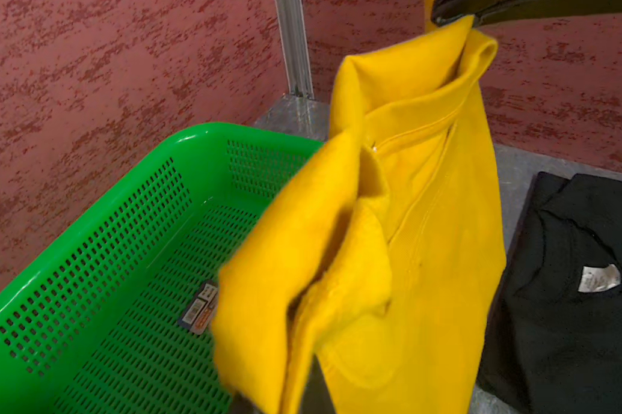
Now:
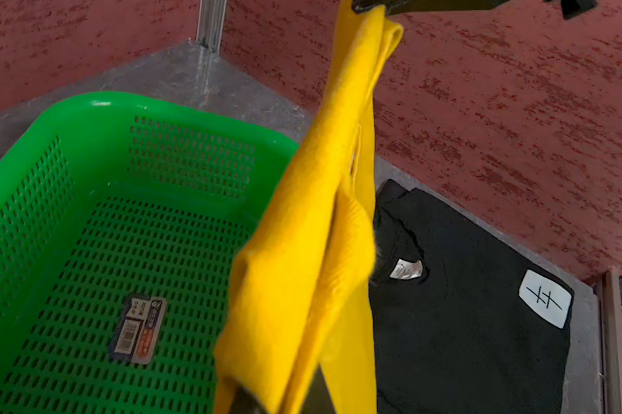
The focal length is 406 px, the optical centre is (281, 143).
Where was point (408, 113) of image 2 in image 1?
[539, 89]
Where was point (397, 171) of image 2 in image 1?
[546, 159]
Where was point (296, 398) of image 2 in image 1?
on the gripper
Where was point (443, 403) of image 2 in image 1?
out of view
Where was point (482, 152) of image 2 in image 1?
out of view
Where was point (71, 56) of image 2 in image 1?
hidden
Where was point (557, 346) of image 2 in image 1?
out of view
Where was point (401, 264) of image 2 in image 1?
[589, 272]
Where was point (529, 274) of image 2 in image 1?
out of view
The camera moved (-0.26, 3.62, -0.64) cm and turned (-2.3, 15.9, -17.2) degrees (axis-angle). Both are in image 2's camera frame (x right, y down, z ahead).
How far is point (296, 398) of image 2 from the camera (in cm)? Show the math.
Same point in image 1: it moves with the camera, so can't triangulate
Depth ≈ 6.8 cm
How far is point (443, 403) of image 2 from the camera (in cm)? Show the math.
Same point in image 1: out of view, so can't triangulate
Depth ≈ 35.5 cm
